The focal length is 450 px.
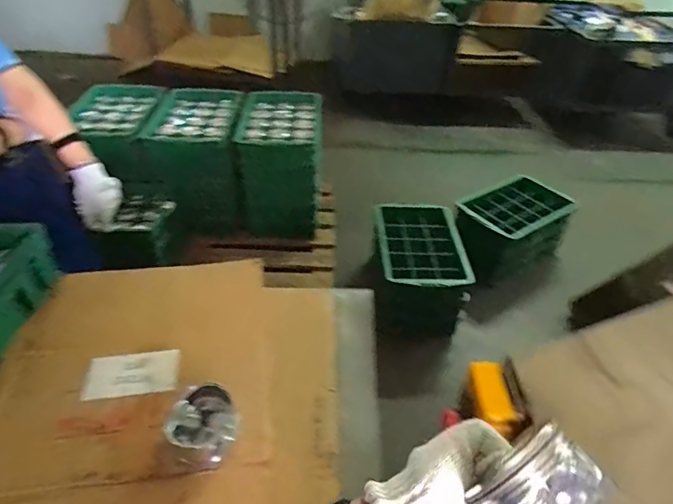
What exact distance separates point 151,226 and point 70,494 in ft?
3.96

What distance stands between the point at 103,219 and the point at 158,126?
0.81 metres

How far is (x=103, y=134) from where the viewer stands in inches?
69.14

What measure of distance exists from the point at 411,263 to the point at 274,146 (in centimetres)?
69.9

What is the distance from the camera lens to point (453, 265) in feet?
5.86

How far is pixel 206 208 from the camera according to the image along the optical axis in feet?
6.14

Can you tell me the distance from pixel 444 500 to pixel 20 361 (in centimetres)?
62.3

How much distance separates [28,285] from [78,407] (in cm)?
20.2

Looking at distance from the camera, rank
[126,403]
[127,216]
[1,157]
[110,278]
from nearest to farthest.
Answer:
1. [126,403]
2. [110,278]
3. [1,157]
4. [127,216]

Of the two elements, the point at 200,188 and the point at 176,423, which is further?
the point at 200,188

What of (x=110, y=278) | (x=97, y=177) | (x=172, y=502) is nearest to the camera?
(x=172, y=502)

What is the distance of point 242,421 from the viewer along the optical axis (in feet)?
1.87

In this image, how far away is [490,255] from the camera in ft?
6.50

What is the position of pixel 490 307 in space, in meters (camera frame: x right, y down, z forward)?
(0.710, 0.257, 2.069)

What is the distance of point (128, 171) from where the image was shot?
180.1cm

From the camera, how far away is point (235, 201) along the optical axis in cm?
187.1

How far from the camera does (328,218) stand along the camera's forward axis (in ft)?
6.60

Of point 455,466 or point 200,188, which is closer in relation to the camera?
point 455,466

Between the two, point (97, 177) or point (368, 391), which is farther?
point (97, 177)

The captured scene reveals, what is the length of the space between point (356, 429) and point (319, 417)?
0.05 metres

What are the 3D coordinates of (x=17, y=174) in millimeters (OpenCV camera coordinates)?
(-734, -179, 1030)

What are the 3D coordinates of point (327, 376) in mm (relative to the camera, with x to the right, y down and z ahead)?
(-12, 181, 646)

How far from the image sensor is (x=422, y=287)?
1665mm
